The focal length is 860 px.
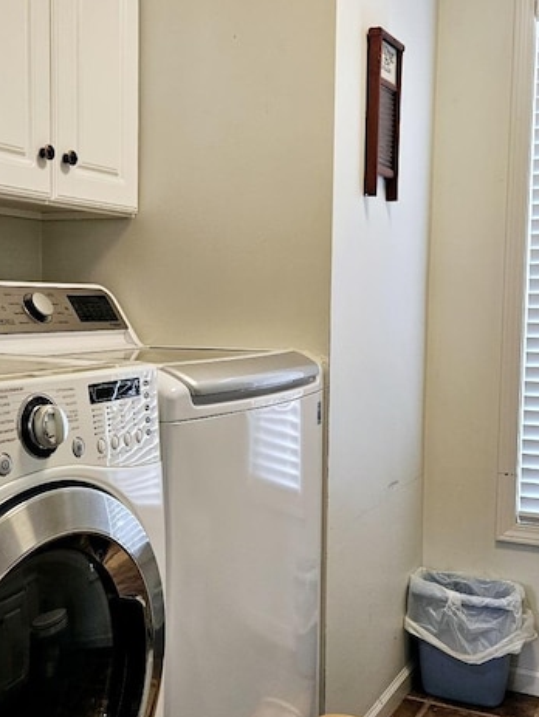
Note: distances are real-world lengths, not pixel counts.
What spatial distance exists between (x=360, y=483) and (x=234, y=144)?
94 cm

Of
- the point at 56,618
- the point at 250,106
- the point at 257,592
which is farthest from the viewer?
the point at 250,106

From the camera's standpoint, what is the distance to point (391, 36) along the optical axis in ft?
7.71

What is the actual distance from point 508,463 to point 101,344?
4.49 feet

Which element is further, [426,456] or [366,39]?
[426,456]

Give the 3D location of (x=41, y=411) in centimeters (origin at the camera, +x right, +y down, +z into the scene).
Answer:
(-31, 7, 118)

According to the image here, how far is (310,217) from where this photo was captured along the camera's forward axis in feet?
6.77

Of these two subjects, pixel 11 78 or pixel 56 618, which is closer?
pixel 56 618

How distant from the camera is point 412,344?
106 inches

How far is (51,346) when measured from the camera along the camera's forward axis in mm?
1990

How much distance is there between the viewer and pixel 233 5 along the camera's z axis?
213cm

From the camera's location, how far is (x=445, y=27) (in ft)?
9.00

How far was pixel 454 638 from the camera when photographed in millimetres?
2617

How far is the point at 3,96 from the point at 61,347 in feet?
1.87

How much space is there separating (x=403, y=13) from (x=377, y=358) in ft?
3.22

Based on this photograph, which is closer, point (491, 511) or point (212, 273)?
point (212, 273)

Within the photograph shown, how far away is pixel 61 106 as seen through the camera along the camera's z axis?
197 cm

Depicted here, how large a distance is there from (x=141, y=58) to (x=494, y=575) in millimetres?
1891

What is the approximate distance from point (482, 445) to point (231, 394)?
1388 millimetres

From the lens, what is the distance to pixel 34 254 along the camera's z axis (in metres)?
2.42

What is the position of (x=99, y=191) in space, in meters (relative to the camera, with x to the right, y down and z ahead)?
(-0.42, -0.41, 2.12)

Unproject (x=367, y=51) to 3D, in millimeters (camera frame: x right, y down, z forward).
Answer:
(249, -778, 2191)

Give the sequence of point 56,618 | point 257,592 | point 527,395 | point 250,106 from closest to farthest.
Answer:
point 56,618 < point 257,592 < point 250,106 < point 527,395
